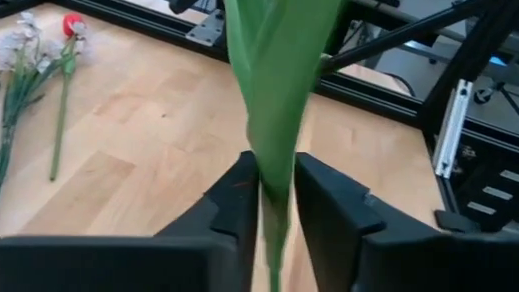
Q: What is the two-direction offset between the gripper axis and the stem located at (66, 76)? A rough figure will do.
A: 0.25 metres to the left; 0.05 metres down.
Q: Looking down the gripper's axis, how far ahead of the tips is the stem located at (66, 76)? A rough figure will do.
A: 0.34 metres.
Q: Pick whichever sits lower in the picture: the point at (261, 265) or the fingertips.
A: The point at (261, 265).
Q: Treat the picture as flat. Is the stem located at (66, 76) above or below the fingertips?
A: Above.
